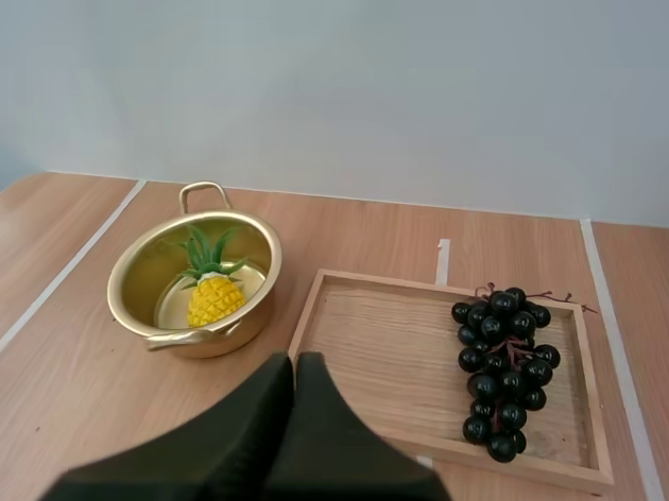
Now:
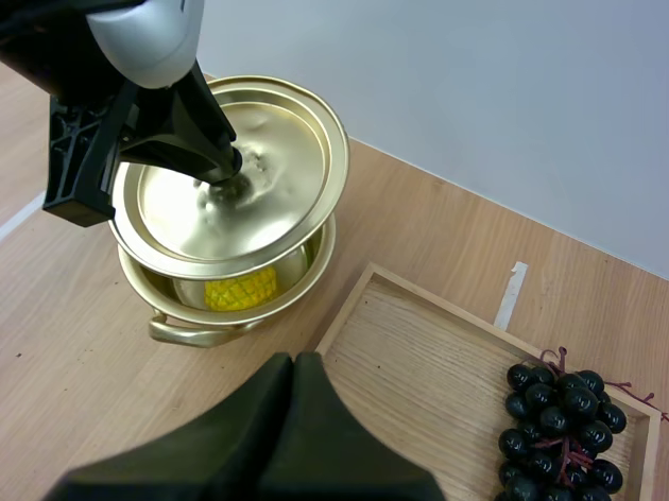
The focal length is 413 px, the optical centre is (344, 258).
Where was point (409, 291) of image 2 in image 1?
[357, 280]
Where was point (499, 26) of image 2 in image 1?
[353, 71]
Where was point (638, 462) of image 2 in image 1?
[576, 346]
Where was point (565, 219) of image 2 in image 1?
[466, 197]
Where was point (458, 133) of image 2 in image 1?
[360, 158]
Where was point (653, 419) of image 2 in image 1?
[576, 311]
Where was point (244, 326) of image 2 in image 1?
[225, 332]
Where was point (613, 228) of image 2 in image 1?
[502, 191]
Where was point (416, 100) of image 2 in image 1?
[320, 143]
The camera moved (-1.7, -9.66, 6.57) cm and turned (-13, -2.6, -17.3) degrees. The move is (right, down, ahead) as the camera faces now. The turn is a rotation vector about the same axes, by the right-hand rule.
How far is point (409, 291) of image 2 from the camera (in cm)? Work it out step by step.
Same point in image 1: (357, 280)
Lens distortion: small
Corrected for the turn = (357, 280) rotated by (13, 2.6, 17.3) degrees = (383, 193)
Disparity in y = 193 - 291 = -98 px
Pixels from centre = 193 - 258 = -65 px
Depth = (focal length · move down - pixels from centre · move ahead) / disparity = (413 · (-9.66) - (-65) · 6.57) / (-98) = (-3989.58 - (-427.05)) / (-98) = -3562.53 / (-98) = 36.4 cm
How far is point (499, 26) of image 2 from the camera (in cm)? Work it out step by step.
Same point in image 1: (353, 71)
Lens distortion: small
Corrected for the turn = (353, 71) rotated by (13, 2.6, 17.3) degrees = (453, -41)
Disparity in y = -41 - 26 = -67 px
Pixels from centre = -41 - 258 = -299 px
Depth = (focal length · move down - pixels from centre · move ahead) / disparity = (413 · (-9.66) - (-299) · 6.57) / (-67) = (-3989.58 - (-1964.43)) / (-67) = -2025.15 / (-67) = 30.2 cm
